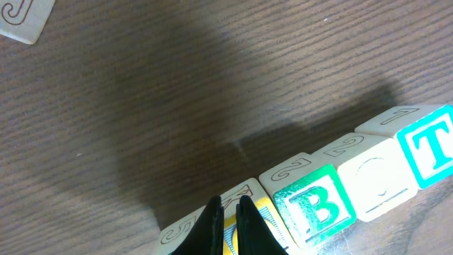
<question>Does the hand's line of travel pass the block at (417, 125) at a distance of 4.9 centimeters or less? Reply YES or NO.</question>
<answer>NO</answer>
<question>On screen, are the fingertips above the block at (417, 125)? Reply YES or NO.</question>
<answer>NO.</answer>
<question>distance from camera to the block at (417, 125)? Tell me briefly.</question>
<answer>10.2 centimeters from the camera.</answer>
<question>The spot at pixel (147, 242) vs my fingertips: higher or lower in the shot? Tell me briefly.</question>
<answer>In the shot, the spot at pixel (147, 242) appears lower than the fingertips.</answer>
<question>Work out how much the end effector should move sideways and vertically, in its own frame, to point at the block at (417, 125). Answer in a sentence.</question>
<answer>It's 8.6 centimeters right and 2.9 centimeters up.</answer>
